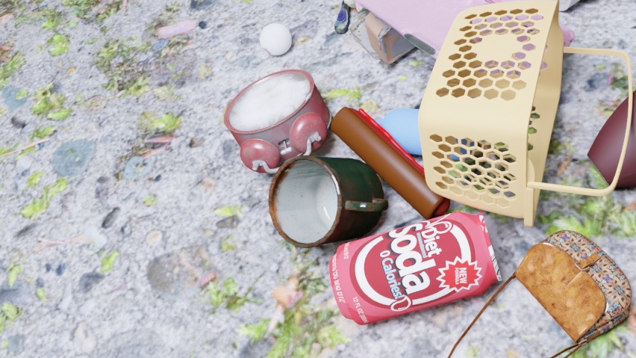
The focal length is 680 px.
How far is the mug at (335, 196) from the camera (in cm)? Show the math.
Edge pixels: (268, 201), (388, 202)
Real span ≈ 11.4 cm
Span in pixels = √((388 - 268)² + (202 - 201)²) = 120 px
Distance = focal length · real span / span in pixels = 680 · 11.4 / 120 = 64.6 cm
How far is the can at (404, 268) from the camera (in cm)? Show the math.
Edge pixels: (332, 289), (492, 246)
Real span ≈ 14.8 cm
Span in pixels = √((492 - 332)² + (289 - 246)²) = 166 px
Distance = focal length · real span / span in pixels = 680 · 14.8 / 166 = 60.6 cm
